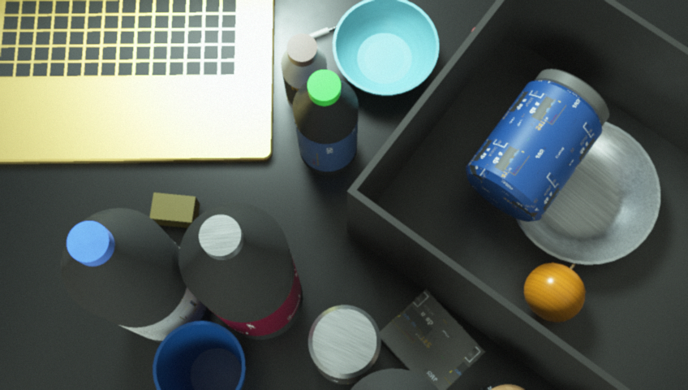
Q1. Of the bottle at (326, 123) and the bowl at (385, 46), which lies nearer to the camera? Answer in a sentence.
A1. The bottle is nearer.

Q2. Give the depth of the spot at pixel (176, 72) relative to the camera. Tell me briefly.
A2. About 97.4 cm.

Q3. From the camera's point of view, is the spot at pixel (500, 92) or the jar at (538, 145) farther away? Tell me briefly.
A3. The spot at pixel (500, 92), by depth.

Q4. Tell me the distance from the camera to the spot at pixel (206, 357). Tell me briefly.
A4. Estimated at 90.3 cm.

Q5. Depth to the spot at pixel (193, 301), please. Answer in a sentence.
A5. The camera is 81.1 cm from the spot at pixel (193, 301).

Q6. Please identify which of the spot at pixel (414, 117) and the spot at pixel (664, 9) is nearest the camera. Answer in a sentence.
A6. That's the spot at pixel (414, 117).

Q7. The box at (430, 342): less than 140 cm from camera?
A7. yep

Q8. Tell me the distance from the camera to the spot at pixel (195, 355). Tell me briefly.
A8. 89.3 cm.

